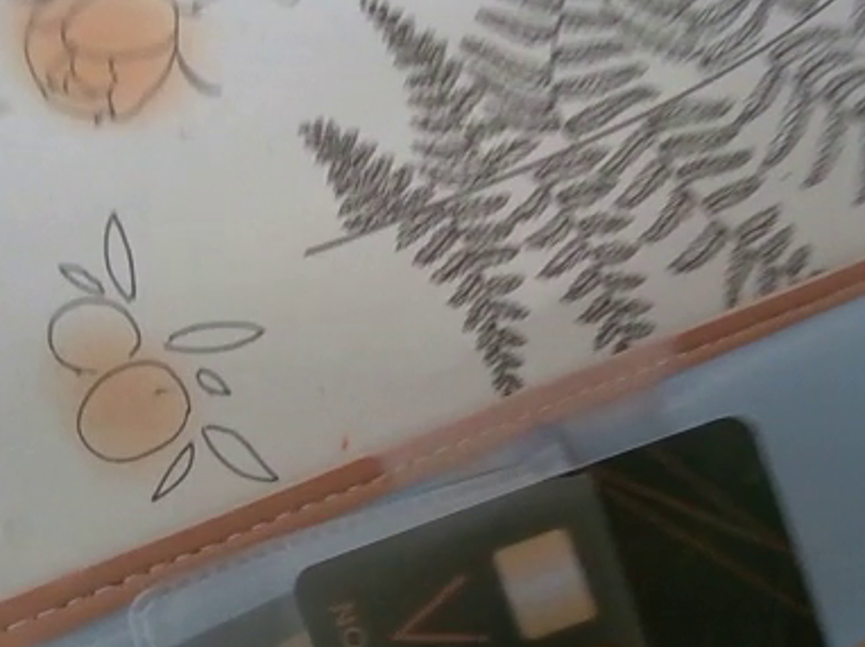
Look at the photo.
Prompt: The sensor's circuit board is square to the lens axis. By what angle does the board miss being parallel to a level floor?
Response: 16°

